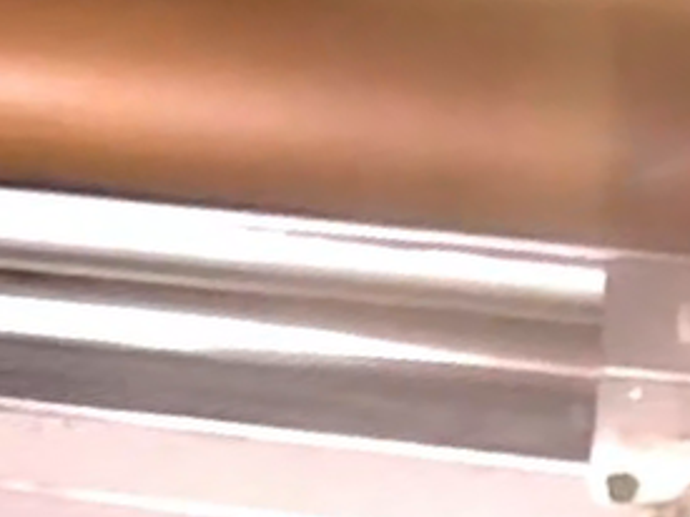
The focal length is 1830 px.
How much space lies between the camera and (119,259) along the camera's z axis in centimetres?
60.5

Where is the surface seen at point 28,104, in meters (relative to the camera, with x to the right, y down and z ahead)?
(-0.109, -0.053, 0.631)

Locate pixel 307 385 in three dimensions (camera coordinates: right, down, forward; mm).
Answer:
(-12, 41, 596)

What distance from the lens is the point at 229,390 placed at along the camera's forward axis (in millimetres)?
601

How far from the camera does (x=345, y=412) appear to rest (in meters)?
0.596

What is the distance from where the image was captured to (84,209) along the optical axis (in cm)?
61.4

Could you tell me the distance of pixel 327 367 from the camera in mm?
596

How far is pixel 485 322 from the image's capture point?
1.891 feet

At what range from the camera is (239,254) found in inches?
23.55

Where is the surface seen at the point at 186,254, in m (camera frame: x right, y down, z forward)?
(-0.051, -0.001, 0.600)

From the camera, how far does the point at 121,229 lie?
0.608 meters

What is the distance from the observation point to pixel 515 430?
1.923ft
